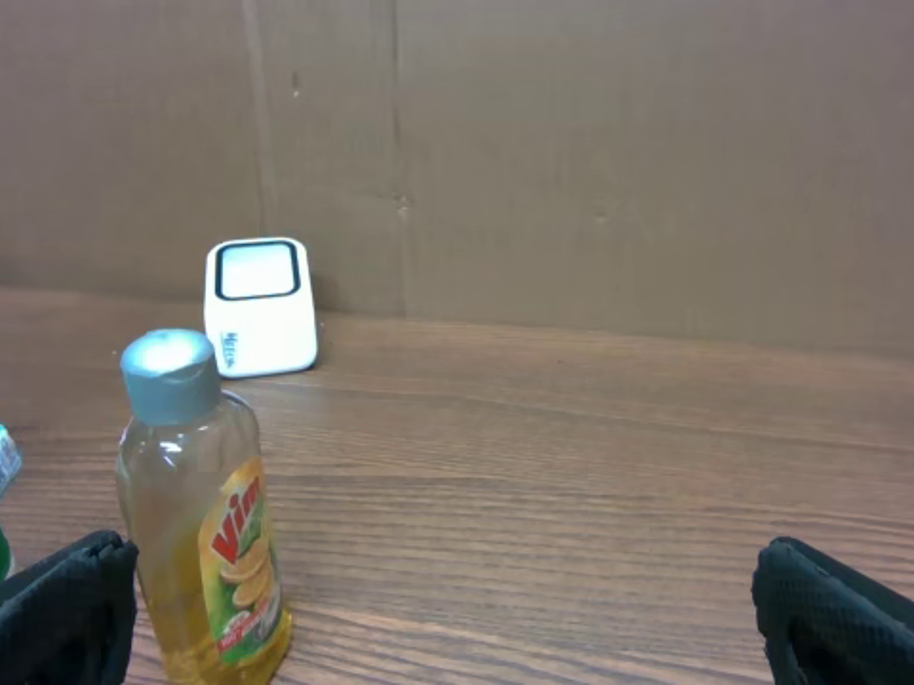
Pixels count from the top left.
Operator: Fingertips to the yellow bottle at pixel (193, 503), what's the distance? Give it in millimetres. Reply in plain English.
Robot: Straight-line range from the fingertips to the yellow bottle at pixel (193, 503): 165 millimetres.
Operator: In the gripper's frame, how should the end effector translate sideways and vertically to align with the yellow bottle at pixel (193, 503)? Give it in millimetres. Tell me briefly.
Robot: Shift 99 millimetres left and 77 millimetres down.
